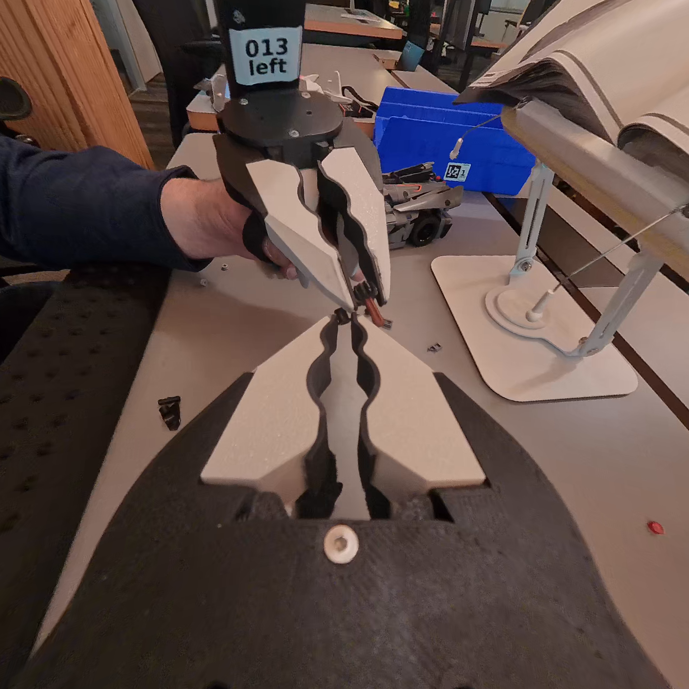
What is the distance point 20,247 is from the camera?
277mm

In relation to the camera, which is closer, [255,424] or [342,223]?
[255,424]

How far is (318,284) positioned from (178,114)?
1.402 m

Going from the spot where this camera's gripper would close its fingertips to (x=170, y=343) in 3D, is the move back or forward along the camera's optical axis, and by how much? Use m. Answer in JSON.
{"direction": "forward", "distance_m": 0.134}

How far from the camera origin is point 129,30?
3.050 meters

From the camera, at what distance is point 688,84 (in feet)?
0.565

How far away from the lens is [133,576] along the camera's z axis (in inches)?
1.91

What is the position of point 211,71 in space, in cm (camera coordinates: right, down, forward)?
(-46.2, -94.9, 100.4)

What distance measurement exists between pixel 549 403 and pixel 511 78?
30.2 centimetres

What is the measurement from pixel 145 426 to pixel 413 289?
0.312m

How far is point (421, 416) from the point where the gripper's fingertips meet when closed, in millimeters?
84

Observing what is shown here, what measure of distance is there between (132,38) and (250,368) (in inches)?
193.87

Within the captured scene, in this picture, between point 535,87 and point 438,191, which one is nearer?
point 535,87

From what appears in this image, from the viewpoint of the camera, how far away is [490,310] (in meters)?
0.339

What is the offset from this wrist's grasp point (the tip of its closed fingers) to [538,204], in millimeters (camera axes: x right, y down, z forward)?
(211, -138, 163)

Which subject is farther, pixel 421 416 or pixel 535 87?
pixel 535 87

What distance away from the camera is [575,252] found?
0.449 m

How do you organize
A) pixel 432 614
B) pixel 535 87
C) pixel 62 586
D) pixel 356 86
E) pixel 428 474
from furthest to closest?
1. pixel 356 86
2. pixel 535 87
3. pixel 62 586
4. pixel 428 474
5. pixel 432 614

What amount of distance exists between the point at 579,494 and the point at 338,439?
19.2 centimetres

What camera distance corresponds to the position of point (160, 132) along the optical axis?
2553 millimetres

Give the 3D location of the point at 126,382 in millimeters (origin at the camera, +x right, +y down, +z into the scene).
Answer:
(-188, 32, 250)

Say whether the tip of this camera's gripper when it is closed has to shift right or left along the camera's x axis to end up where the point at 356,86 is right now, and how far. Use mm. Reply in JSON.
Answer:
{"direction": "right", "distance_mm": 36}

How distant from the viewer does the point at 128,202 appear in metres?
0.267

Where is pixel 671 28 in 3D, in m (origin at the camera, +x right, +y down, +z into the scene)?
(0.197, -0.191, 0.175)

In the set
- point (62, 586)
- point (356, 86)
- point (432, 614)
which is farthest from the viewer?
point (356, 86)

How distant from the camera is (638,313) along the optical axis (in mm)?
369

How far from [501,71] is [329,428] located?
1.391ft
